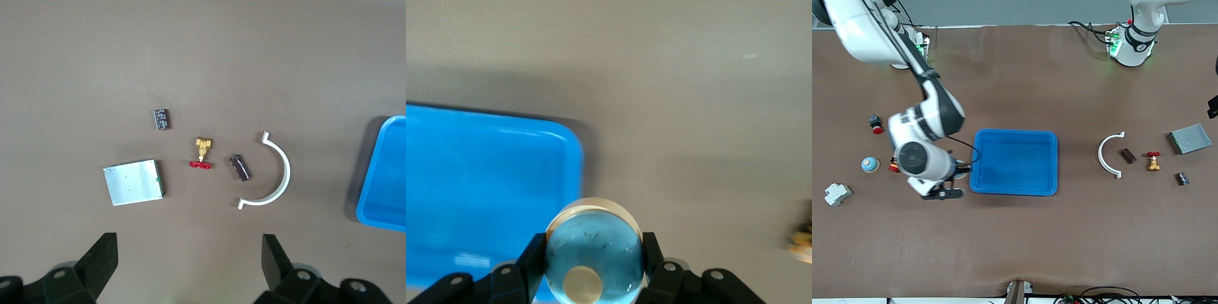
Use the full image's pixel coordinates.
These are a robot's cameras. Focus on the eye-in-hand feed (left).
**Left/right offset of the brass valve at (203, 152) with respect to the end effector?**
Should be 0.004 meters to the right.

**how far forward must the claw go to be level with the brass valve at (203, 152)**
Roughly 0.421 meters ahead of the tips.

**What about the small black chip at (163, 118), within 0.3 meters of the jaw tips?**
no

